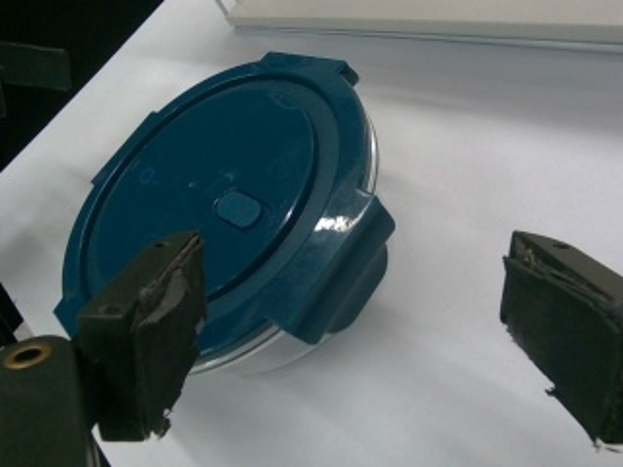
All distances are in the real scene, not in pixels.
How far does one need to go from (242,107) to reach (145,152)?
0.055 meters

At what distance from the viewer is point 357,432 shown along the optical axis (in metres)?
0.166

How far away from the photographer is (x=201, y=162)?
0.591ft

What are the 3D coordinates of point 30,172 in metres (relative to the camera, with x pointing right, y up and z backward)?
(-0.276, 0.060, -0.417)

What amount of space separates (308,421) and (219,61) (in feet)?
1.000

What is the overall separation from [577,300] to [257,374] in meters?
0.154

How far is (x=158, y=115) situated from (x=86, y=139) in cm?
22.7

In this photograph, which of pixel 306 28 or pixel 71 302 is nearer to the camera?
pixel 71 302

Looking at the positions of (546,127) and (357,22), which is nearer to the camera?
(546,127)

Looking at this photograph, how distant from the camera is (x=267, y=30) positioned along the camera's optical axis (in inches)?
13.91

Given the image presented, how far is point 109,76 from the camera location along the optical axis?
1.481 feet

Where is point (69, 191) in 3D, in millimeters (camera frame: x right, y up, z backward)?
(-207, 36, -364)

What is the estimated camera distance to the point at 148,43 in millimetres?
450

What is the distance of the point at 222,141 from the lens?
18.1 centimetres

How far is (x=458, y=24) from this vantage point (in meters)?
0.237

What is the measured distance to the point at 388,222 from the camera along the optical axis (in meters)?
0.137

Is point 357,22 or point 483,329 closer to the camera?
point 483,329

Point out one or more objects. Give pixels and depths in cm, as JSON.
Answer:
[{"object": "container", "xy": [220, 205], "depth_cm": 15.9}]
